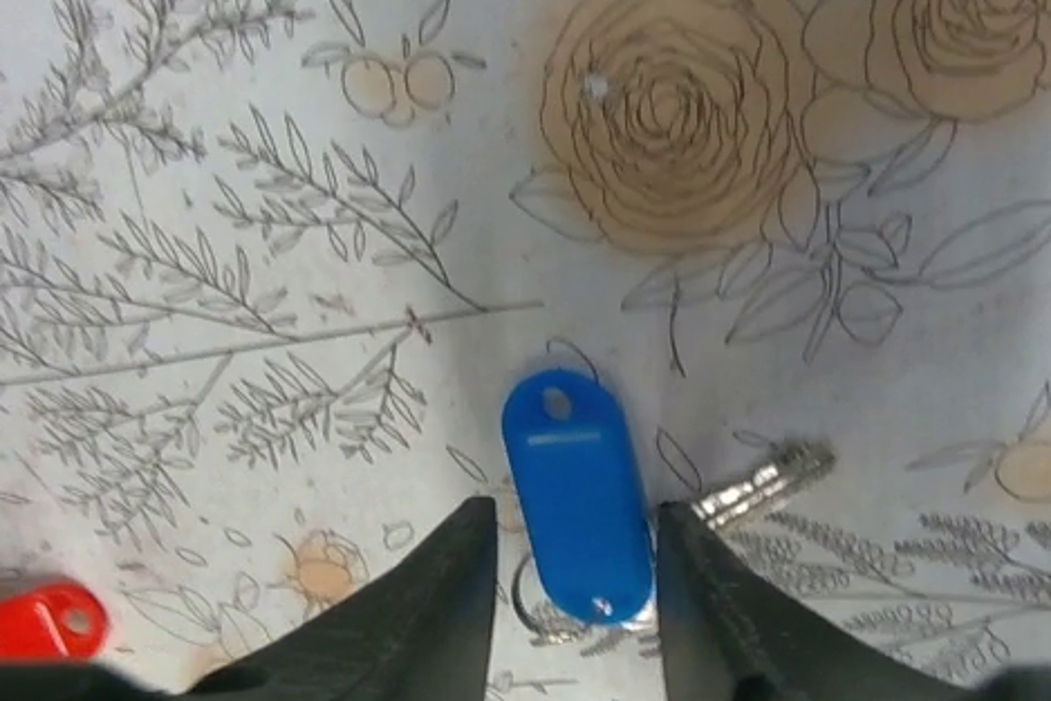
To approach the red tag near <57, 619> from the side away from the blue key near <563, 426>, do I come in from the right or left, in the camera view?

Left.

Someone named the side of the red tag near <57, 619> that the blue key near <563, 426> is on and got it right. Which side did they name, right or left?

Right.

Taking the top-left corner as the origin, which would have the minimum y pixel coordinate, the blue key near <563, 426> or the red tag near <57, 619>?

The blue key.

